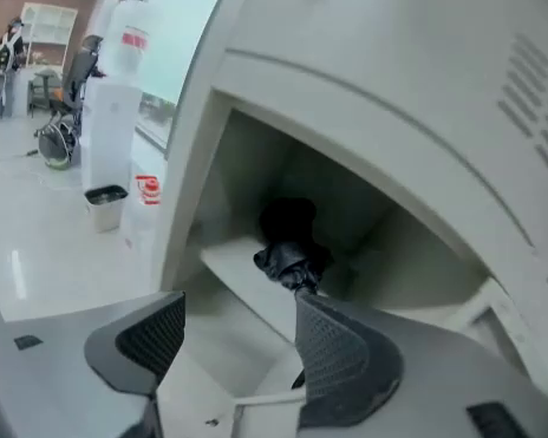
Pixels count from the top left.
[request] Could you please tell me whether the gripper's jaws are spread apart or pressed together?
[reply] The gripper's jaws are spread apart.
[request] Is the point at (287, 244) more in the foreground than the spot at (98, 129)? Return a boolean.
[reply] True
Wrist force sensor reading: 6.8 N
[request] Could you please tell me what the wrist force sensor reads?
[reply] 6.8 N
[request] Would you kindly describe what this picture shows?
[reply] A gripper with two grey jaws is in front of an open, pale cabinet with a dark, crumpled-looking item inside, while a bright room with a chair, a bin and a water dispenser appears on the left.
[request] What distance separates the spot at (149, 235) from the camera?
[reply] It's roughly 56.6 centimetres from the lens.
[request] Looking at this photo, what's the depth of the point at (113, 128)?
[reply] I'd say 66.9 centimetres.
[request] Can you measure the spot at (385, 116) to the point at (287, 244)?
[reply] approx 21.6 centimetres
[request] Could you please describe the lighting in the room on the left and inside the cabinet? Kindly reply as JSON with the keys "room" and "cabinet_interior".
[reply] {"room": "bright", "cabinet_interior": "dim and shadowed"}
